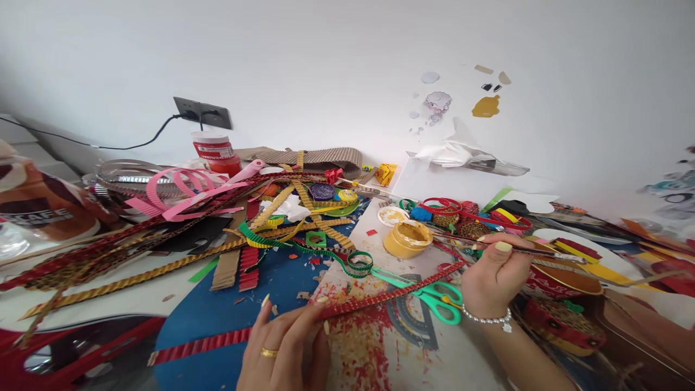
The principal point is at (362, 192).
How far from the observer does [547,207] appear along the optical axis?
522 millimetres

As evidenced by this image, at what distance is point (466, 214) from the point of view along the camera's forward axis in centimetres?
35.3

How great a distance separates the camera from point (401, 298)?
0.22 m

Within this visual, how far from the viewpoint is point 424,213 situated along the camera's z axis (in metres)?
0.35

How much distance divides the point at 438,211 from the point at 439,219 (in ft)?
0.07

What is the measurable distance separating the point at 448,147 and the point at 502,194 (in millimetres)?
314

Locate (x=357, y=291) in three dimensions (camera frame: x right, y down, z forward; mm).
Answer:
(-7, 169, 221)

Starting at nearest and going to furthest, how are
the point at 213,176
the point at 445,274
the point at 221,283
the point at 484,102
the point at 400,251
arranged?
1. the point at 221,283
2. the point at 445,274
3. the point at 400,251
4. the point at 213,176
5. the point at 484,102

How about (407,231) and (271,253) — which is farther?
(407,231)

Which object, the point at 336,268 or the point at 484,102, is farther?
the point at 484,102

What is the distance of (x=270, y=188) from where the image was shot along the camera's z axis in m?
0.33

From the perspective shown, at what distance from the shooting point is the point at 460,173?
368 millimetres

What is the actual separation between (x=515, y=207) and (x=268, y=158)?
65.1 centimetres

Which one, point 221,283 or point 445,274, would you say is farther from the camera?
point 445,274

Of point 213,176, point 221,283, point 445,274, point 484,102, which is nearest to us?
point 221,283

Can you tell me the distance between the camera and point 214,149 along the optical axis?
338mm

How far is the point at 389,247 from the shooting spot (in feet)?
0.94

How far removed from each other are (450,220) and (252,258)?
0.34m

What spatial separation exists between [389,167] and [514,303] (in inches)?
17.01

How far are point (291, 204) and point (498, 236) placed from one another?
0.908ft

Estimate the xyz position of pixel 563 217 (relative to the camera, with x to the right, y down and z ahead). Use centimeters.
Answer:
(60.0, 9.8, 51.4)

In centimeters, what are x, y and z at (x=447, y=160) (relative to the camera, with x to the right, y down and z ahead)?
(16.3, -8.4, 33.0)

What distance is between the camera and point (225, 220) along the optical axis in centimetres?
27.1
